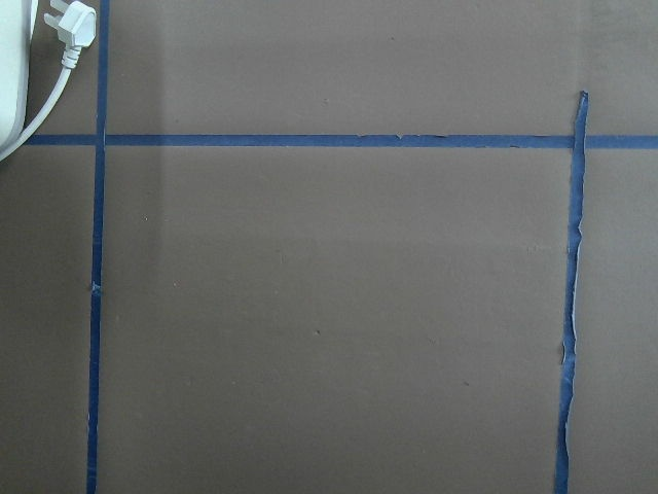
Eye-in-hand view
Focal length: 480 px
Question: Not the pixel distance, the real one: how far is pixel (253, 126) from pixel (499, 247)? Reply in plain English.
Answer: Estimated: 22.4 centimetres.

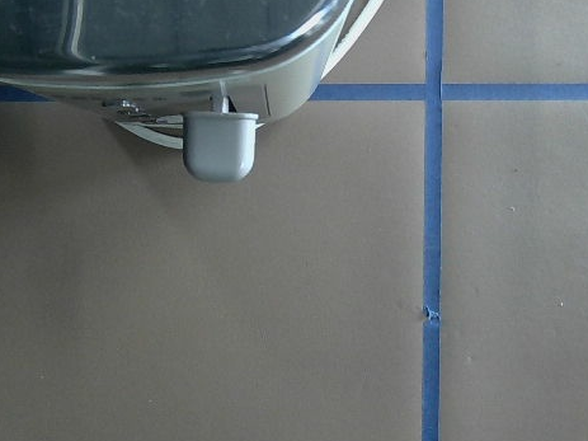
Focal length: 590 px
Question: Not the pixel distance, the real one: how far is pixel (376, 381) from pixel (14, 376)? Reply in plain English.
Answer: Estimated: 22.1 centimetres.

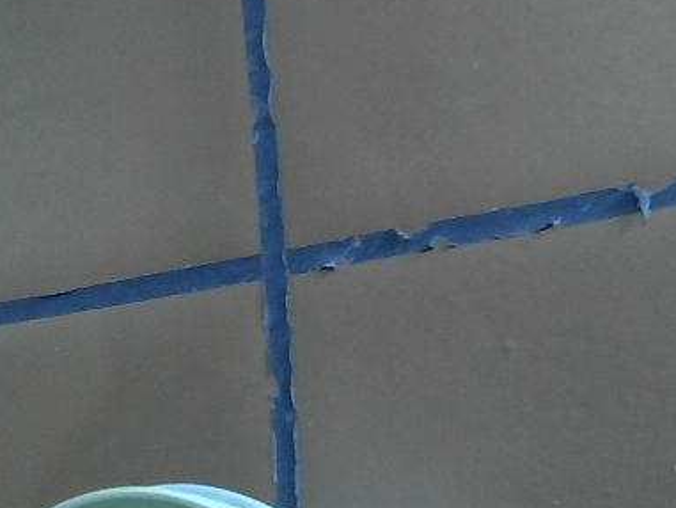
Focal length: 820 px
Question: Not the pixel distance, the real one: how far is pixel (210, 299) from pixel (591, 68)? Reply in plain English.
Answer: Estimated: 15.9 centimetres.

